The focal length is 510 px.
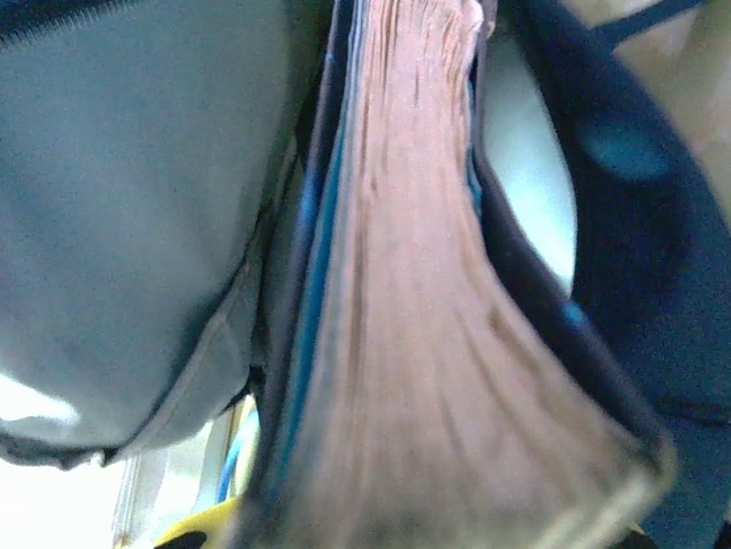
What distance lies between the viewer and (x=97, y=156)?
209mm

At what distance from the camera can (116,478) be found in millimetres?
478

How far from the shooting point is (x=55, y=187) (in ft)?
0.642

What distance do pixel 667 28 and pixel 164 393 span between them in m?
0.314

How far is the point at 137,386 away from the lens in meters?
0.265

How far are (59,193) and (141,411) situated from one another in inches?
5.00

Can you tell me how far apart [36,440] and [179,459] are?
0.951 feet

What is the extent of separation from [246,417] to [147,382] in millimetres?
211

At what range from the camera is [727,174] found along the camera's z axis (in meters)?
0.188

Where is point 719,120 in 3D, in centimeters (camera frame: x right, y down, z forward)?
(14.1, -6.2, 19.5)

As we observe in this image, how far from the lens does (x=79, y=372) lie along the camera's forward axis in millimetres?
225

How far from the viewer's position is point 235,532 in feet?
0.212

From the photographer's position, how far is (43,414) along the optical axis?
21.4cm

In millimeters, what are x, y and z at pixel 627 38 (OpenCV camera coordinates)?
(126, -113, 238)

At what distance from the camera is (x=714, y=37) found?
0.205 m

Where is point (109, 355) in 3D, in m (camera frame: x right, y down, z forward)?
(-0.119, 0.038, 0.242)
